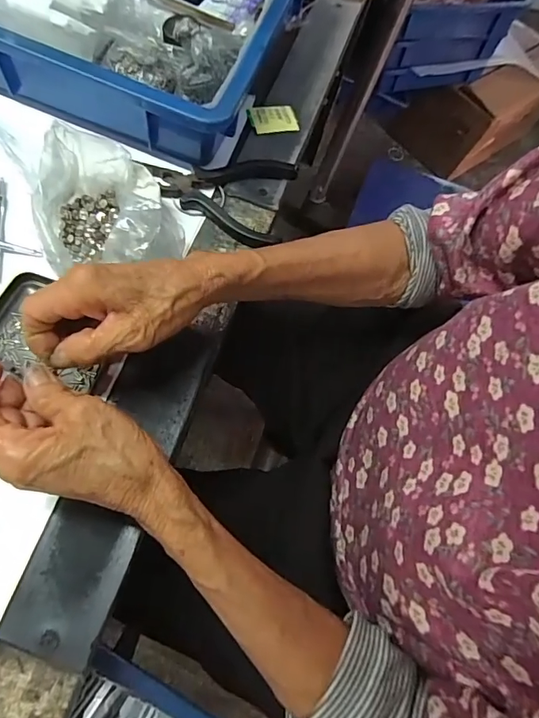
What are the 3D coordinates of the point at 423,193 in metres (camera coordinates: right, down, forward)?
(0.381, -0.427, 1.209)

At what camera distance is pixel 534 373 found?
240 mm

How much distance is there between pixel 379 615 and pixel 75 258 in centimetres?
32.6

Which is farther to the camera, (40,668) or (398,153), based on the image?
(398,153)

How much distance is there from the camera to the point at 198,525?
0.24m

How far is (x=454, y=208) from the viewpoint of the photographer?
332 mm

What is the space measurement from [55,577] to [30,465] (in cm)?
8.8

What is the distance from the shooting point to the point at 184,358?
0.33 meters

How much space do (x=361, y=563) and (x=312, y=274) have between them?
0.626 feet

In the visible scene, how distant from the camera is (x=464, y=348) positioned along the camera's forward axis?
0.28 meters

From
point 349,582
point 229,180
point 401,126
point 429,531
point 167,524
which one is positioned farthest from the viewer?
point 401,126

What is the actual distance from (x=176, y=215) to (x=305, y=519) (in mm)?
294

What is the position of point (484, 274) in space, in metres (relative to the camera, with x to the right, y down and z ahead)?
(0.141, -0.059, 0.329)

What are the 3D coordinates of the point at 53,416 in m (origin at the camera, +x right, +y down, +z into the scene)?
(-0.116, 0.030, 0.232)

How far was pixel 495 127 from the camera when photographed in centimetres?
127.7

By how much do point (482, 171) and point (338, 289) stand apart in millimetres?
1401

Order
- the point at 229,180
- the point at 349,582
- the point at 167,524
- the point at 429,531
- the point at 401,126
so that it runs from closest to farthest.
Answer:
1. the point at 167,524
2. the point at 429,531
3. the point at 349,582
4. the point at 229,180
5. the point at 401,126

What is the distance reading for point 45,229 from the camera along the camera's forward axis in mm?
298

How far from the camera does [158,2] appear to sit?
1.526 ft

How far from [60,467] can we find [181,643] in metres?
0.33

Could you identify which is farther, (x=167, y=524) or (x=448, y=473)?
(x=448, y=473)

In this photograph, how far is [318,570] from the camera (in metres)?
0.40

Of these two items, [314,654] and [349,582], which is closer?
[314,654]
